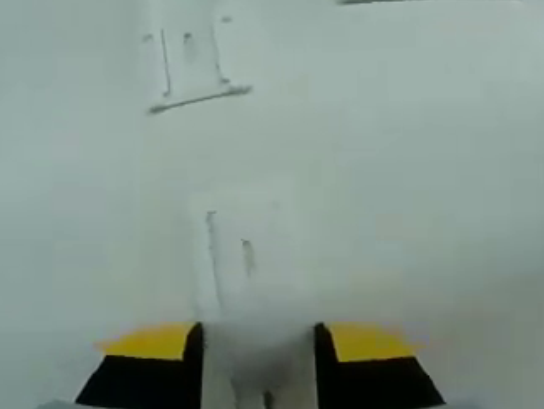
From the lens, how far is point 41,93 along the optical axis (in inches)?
5.01

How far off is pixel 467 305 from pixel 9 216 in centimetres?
19.8

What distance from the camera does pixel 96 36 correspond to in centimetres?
12.9

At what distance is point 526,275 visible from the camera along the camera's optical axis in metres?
0.128

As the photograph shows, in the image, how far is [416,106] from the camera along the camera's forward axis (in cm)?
12.9

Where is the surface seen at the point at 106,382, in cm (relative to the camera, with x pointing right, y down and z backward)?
(-4.2, 4.7, -7.7)

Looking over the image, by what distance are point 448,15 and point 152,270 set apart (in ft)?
0.546

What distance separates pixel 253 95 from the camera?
128 mm

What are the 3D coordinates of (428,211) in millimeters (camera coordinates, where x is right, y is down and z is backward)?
(60, 3, -128)

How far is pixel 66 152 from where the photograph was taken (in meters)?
0.127

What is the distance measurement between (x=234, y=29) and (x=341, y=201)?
79 mm

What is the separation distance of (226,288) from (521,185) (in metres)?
0.131

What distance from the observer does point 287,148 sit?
0.128 metres

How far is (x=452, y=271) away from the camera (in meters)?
0.127

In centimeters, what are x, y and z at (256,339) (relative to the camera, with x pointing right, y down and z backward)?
(-0.5, 5.0, -12.5)

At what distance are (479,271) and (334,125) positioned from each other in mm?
85

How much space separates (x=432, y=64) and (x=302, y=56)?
0.182ft

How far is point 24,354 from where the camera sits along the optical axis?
0.122 metres
